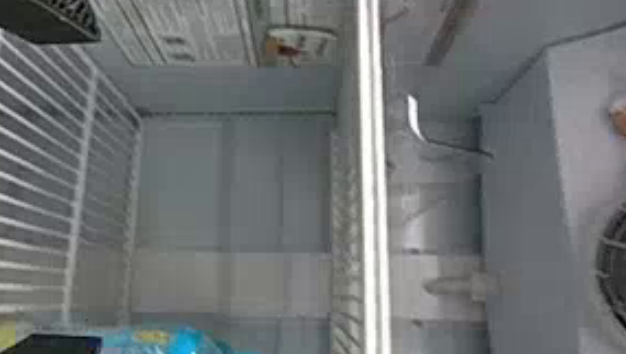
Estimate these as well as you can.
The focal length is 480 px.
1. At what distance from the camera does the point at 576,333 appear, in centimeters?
around 43.3 centimeters
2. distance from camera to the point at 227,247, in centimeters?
around 65.3 centimeters
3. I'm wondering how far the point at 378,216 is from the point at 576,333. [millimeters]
around 257 millimeters
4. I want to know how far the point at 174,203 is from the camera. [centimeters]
around 66.2 centimeters
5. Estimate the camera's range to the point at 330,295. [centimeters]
around 61.8 centimeters
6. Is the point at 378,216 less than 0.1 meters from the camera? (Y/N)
N
